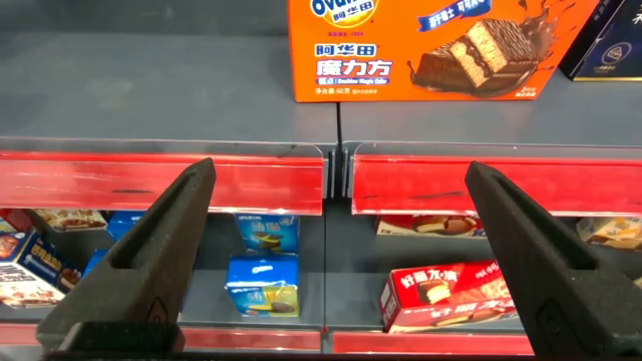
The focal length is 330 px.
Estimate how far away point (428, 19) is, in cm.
19.0
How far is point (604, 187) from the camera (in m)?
0.210
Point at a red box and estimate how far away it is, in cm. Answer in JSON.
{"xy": [448, 295], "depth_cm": 45.2}
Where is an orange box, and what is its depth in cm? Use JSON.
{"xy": [379, 49], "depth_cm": 20.4}
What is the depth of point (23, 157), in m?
0.206
